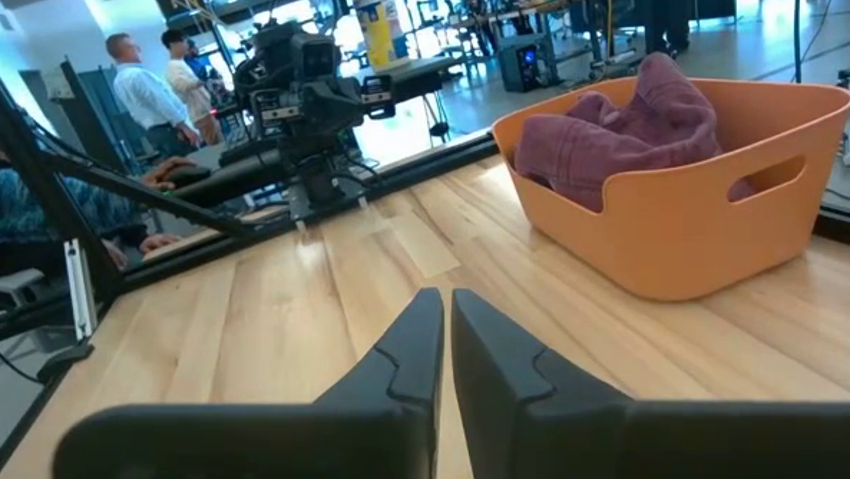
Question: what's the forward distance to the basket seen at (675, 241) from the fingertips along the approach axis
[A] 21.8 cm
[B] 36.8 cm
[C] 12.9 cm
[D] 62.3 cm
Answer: A

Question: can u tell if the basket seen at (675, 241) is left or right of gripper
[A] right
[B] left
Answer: A

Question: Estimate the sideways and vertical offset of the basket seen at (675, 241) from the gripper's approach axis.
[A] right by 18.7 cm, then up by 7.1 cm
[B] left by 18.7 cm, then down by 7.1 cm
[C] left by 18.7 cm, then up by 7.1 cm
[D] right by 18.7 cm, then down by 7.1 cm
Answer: D

